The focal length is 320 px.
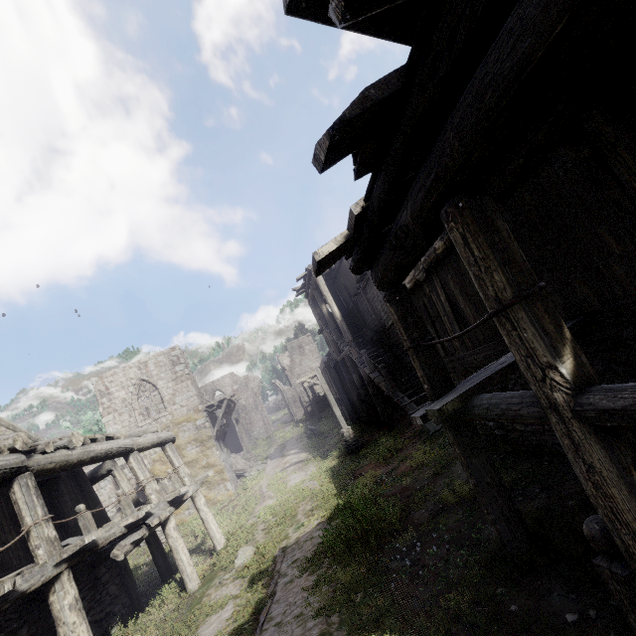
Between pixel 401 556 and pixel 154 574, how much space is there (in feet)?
45.6

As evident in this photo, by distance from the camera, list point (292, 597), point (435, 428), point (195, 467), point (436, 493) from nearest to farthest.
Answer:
point (292, 597) < point (436, 493) < point (435, 428) < point (195, 467)

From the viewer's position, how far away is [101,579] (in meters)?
9.45

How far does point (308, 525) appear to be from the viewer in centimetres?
944

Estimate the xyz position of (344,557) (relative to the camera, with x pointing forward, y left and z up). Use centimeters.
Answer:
(642, -53, -485)

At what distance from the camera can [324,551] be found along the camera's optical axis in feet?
23.3

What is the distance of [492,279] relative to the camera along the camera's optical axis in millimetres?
2648

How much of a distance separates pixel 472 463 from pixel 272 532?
838 centimetres

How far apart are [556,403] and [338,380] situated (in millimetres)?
22985

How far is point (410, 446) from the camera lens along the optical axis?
12508mm

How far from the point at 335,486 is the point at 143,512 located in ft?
22.0

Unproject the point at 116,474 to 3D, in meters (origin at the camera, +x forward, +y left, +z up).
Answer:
(12.79, 8.09, -6.29)

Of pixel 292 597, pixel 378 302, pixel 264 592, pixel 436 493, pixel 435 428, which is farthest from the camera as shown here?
pixel 378 302

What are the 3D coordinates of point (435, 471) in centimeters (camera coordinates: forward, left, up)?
(866, -321, -418)

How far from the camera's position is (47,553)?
6227 mm

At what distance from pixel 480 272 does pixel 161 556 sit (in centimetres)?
1548

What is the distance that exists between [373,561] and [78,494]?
32.8 ft

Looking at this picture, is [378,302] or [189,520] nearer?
[378,302]

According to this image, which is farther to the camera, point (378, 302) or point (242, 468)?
point (242, 468)

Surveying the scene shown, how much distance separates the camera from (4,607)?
5059 mm

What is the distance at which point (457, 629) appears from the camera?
377 centimetres

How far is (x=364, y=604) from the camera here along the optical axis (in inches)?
192

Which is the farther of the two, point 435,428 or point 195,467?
point 195,467
